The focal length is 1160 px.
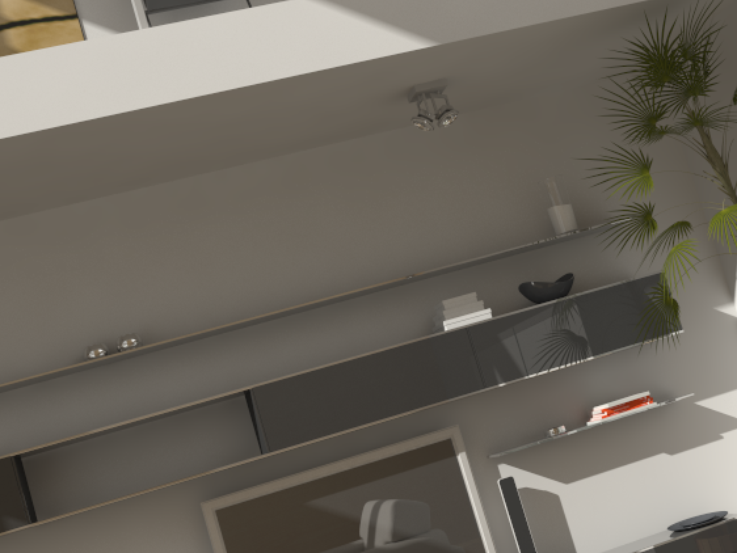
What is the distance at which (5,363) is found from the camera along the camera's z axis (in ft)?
16.9

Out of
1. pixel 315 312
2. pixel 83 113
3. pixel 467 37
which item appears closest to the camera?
pixel 83 113

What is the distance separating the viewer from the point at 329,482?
206 inches

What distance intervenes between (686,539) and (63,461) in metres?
2.82

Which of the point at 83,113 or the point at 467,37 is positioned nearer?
the point at 83,113

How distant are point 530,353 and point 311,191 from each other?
1290mm

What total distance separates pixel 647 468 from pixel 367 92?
2277mm

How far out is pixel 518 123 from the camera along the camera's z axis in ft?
19.1

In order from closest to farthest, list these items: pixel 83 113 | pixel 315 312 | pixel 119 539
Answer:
pixel 83 113 → pixel 119 539 → pixel 315 312

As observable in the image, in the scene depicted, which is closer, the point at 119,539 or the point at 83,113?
the point at 83,113

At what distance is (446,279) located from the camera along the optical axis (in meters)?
5.60

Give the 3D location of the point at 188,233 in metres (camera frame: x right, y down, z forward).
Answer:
(-0.83, -0.20, 5.42)

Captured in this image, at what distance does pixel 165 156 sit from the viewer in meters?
5.04

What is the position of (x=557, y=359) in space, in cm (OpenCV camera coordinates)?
(87, 38, 530)

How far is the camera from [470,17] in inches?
184

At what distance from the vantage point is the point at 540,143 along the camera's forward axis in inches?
229

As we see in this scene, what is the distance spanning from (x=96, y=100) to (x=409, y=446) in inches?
82.6

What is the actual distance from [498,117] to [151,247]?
1.82 m

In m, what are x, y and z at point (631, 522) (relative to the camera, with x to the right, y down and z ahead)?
(1.27, 1.18, 5.53)

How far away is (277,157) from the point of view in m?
5.56

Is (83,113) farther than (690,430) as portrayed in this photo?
No

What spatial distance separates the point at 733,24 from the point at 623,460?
2.11 meters

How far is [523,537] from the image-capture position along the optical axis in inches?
208
